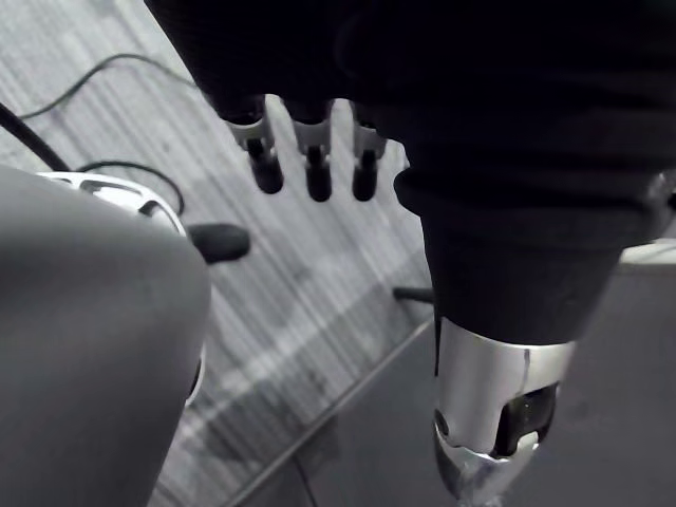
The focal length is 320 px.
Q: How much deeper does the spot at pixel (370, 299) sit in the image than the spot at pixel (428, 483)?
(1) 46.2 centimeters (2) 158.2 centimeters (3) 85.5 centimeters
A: 1
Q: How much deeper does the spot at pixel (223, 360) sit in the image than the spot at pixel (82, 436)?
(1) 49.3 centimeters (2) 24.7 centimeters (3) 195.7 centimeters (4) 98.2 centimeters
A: 1
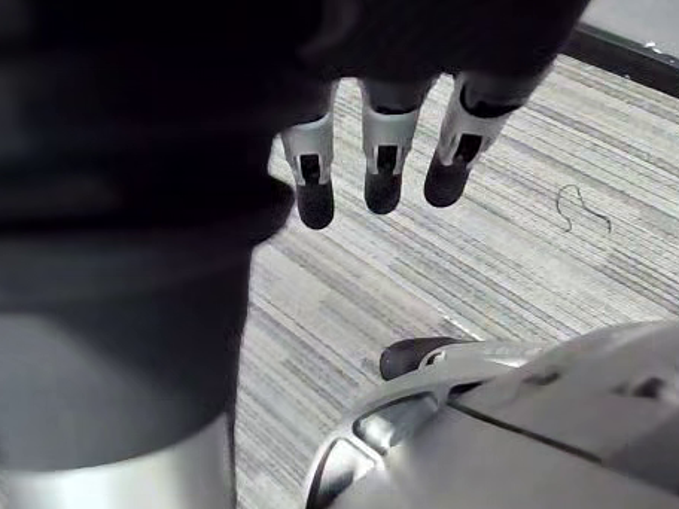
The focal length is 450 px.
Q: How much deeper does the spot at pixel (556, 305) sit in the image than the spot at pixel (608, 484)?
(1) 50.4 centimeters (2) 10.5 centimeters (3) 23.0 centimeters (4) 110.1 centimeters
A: 1
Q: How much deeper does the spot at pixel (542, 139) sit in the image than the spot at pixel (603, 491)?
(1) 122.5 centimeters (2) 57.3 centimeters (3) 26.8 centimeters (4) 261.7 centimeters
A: 2
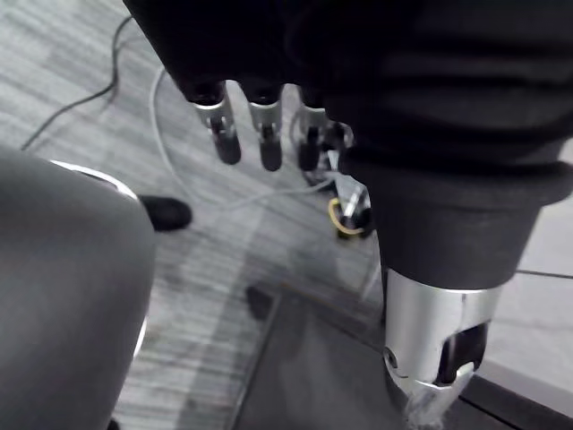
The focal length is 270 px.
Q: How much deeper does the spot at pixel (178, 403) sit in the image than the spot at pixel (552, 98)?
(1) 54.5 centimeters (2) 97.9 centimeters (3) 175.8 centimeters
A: 1
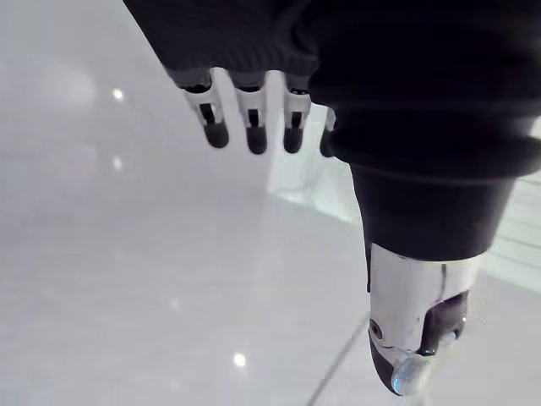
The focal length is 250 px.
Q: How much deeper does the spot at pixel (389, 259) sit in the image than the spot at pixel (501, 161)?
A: 2.4 centimeters.
